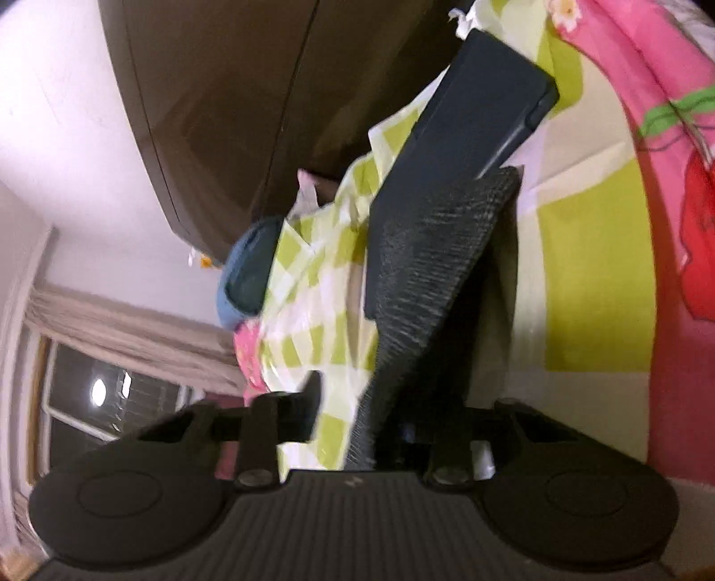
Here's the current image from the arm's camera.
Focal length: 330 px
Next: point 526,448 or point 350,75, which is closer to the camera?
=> Point 526,448 is nearer the lens.
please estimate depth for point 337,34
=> Approximately 296 mm.
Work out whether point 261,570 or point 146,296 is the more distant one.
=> point 146,296
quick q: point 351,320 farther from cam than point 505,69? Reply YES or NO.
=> YES
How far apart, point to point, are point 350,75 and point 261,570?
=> I'd say 455 mm.
